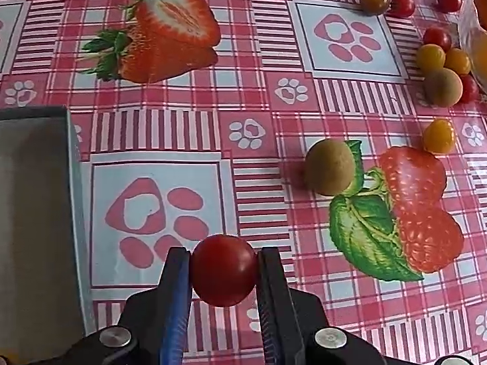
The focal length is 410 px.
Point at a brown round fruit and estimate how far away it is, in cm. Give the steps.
Position in the image: (328, 160)
Endpoints: (330, 139), (330, 196)
Apparent size = 196 − 139 = 57 px
True size ≈ 2.8 cm
Distance = focal length × true size / apparent size = 410 × 2.8 / 57 = 20.1 cm
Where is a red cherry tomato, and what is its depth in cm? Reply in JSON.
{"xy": [221, 262], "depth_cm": 11.5}
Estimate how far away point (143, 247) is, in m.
0.18
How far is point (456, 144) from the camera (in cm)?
23.4
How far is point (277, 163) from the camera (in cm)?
21.1
